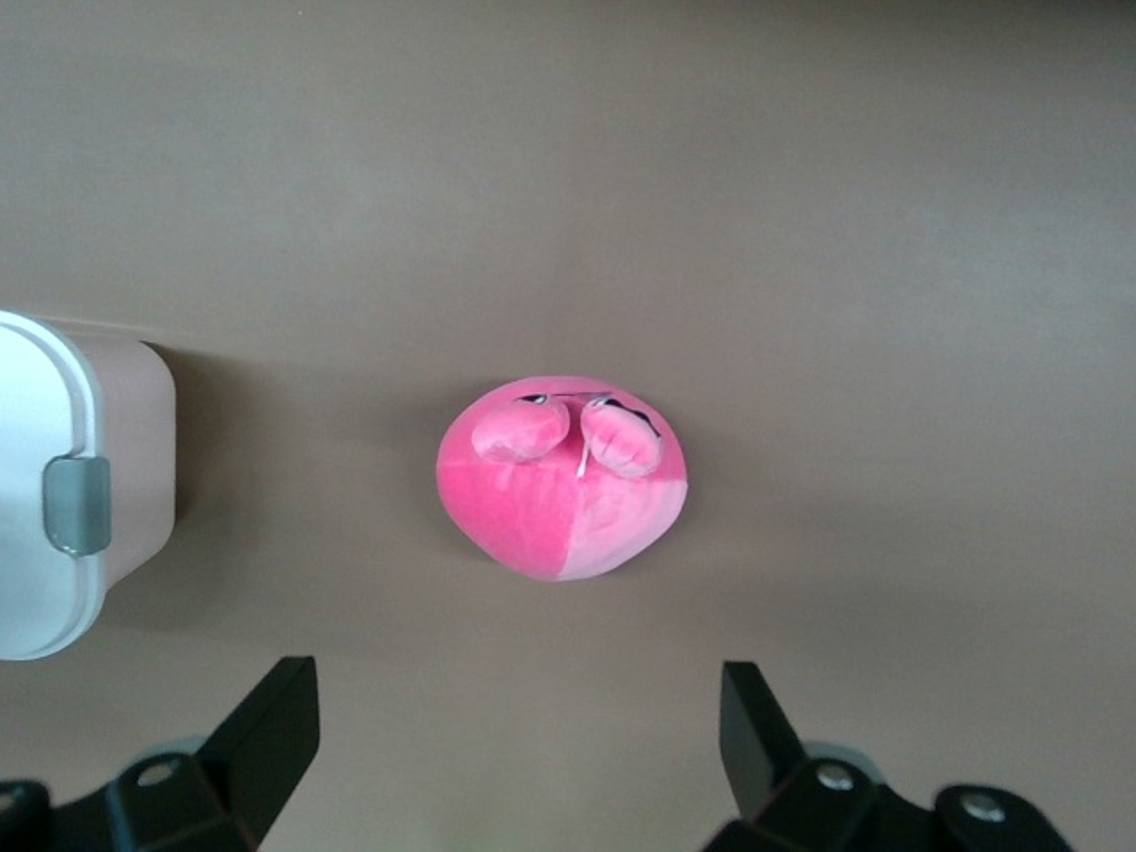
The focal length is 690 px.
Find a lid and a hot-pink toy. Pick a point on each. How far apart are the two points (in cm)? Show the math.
Lid: pixel (54, 469), depth ≈ 43.2 cm
Hot-pink toy: pixel (561, 471), depth ≈ 44.0 cm
Gap across the image ≈ 32.3 cm
Depth gap = 44.0 − 43.2 = 0.8 cm
Distance = √(gap across the image² + depth gap²) = √(32.3² + 0.8²) = 32.3 cm
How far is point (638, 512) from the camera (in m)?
0.471
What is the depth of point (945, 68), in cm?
53.1
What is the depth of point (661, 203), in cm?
55.1
